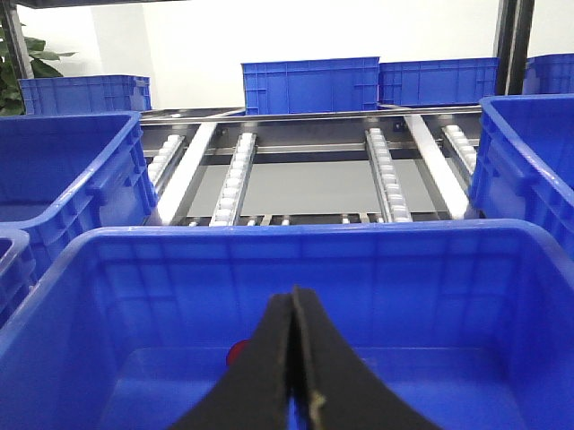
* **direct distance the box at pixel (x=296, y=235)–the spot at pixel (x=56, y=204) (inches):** 10
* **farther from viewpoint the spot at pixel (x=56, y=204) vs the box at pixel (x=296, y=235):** spot at pixel (x=56, y=204)
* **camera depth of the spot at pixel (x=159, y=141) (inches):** 43
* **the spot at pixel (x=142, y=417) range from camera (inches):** 17
